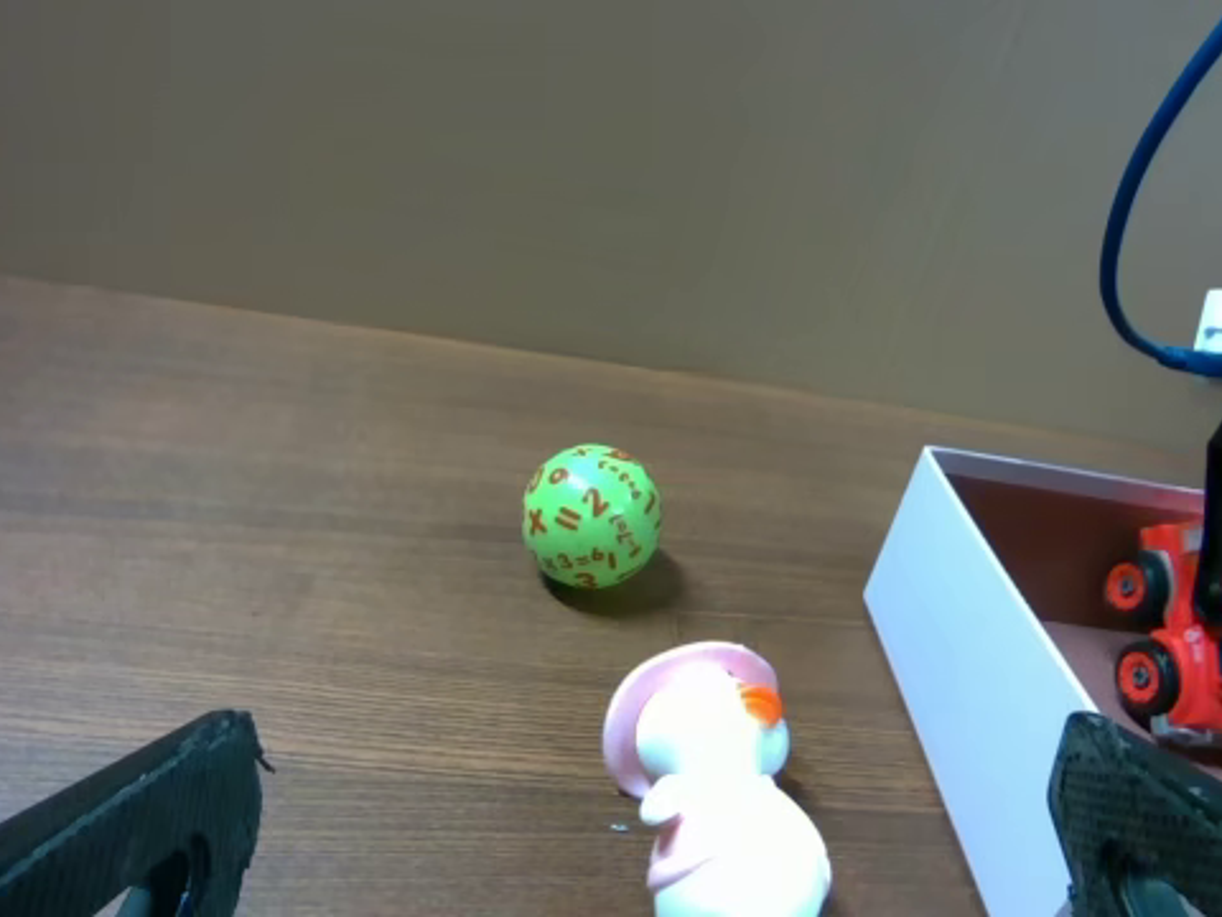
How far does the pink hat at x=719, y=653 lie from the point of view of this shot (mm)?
296 millimetres
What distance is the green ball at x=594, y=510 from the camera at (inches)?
13.9 inches
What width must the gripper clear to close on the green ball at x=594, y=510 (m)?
0.059 metres
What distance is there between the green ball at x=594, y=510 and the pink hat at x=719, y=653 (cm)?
8.8 centimetres
